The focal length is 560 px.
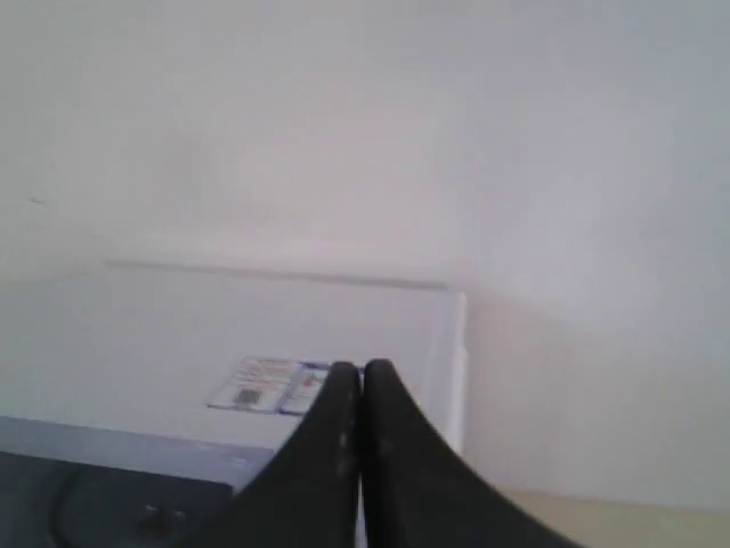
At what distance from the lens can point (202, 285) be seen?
0.567 m

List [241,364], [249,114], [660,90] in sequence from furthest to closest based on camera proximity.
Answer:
[249,114] > [660,90] > [241,364]

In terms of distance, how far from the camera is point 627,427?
0.589m

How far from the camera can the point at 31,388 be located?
1.231 feet

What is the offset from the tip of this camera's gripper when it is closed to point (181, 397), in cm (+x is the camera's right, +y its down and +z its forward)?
(-11.6, 6.3, 24.3)

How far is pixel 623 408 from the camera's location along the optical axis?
1.909 feet

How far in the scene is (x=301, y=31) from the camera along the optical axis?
1.717ft

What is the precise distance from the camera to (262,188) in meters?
0.581

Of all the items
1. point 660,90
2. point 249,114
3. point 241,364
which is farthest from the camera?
point 249,114

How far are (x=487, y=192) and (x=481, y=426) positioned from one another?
0.856 feet

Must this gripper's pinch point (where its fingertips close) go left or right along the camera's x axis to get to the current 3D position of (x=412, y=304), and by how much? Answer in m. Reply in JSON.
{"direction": "right", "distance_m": 0.046}

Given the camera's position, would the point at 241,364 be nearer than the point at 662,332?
Yes

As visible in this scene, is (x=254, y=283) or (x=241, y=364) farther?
(x=254, y=283)

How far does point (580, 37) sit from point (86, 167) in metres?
0.510

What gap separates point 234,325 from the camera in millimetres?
471

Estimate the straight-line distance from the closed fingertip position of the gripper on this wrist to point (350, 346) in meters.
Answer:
0.315

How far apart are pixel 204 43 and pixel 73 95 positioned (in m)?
0.160

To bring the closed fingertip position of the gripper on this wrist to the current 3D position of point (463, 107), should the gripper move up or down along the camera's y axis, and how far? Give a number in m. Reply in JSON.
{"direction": "up", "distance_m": 0.161}

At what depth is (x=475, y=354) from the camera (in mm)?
591

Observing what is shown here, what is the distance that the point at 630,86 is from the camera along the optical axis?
1.585 feet

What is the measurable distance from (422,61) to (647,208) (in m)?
0.243

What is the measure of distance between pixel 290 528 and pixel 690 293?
1.848 feet

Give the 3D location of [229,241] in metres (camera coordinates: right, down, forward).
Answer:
(-0.144, -0.009, 0.608)

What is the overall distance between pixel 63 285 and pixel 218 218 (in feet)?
0.539

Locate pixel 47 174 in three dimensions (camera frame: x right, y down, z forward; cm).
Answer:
(-34.8, -8.3, 62.6)

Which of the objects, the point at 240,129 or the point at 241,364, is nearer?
the point at 241,364

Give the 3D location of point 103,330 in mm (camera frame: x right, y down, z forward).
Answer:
(-213, 66, 464)
